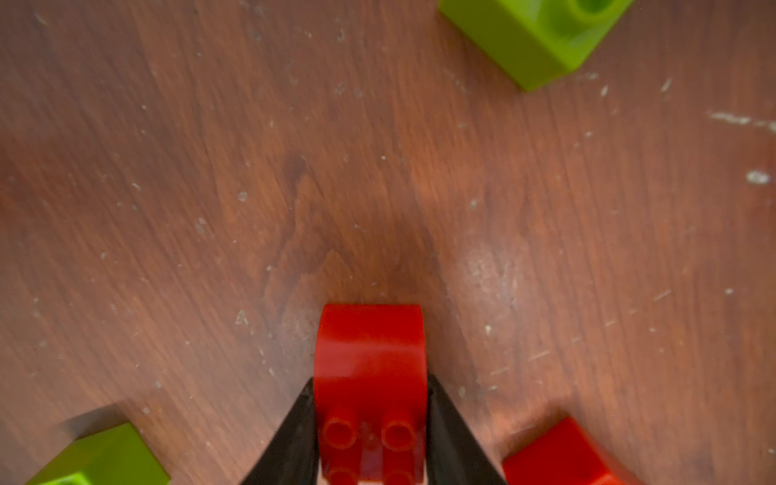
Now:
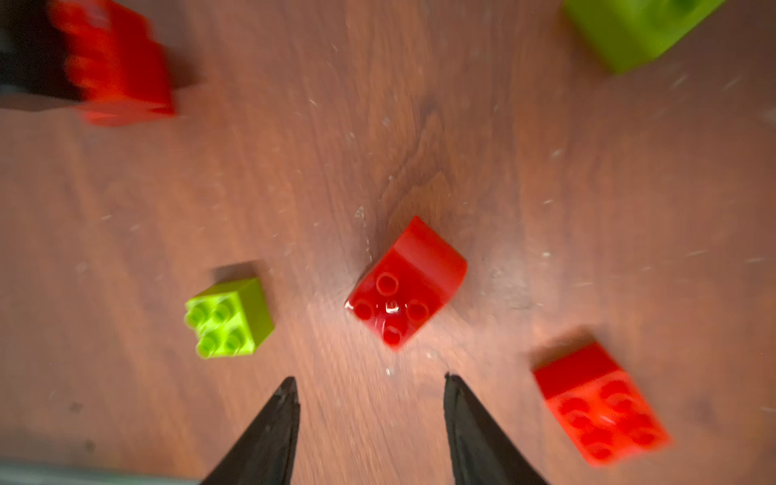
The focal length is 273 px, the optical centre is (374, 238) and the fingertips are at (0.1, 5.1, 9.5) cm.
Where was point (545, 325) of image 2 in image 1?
[506, 409]
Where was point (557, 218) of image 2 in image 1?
[491, 282]
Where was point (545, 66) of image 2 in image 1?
[434, 94]
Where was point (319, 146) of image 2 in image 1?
[163, 242]
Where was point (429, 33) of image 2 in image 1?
[271, 71]
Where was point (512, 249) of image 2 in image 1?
[446, 330]
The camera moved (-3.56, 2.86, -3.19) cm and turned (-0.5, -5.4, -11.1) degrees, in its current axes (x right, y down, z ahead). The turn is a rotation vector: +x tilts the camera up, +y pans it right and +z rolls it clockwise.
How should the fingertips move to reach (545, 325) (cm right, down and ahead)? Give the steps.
Match in image 1: (506, 409)
Lens distortion: small
Corrected for the turn = (506, 409) rotated by (0.5, 5.4, 11.1) degrees = (501, 439)
Shift in y = 439 - 325 = 114 px
Pixels from centre = 439 - 238 = 201 px
Depth = (focal length × move down - pixels from centre × move ahead) / shift = (273 × 2.86 - 201 × (-3.19)) / 114 = (780.78 - (-641.19)) / 114 = 1421.97 / 114 = 12.5 cm
Right of the camera ≈ 7.9 cm
Down from the camera ≈ 3.7 cm
From the fingertips = (right, down, depth) - fingertips = (7.9, 3.7, 12.5) - (0.1, 5.1, 9.5) = (7.8, -1.4, 3.0) cm
Between the fingers? no
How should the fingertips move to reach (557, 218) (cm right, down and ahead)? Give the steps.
Match in image 1: (491, 282)
Lens distortion: small
Corrected for the turn = (491, 282) rotated by (0.5, 5.4, 11.1) degrees = (511, 307)
Shift in y = 307 - 218 = 89 px
Pixels from centre = 307 - 238 = 69 px
Depth = (focal length × move down - pixels from centre × move ahead) / shift = (273 × 2.86 - 69 × (-3.19)) / 89 = (780.78 - (-220.11)) / 89 = 1000.89 / 89 = 11.2 cm
Right of the camera = (x - centre x) × depth / focal length = (557 - 374) × 11.2 / 273 = 7.5 cm
Down from the camera = (y - centre y) × depth / focal length = (218 - 238) × 11.2 / 273 = -0.8 cm
From the fingertips = (right, down, depth) - fingertips = (7.5, -0.8, 11.2) - (0.1, 5.1, 9.5) = (7.4, -5.9, 1.7) cm
Between the fingers? no
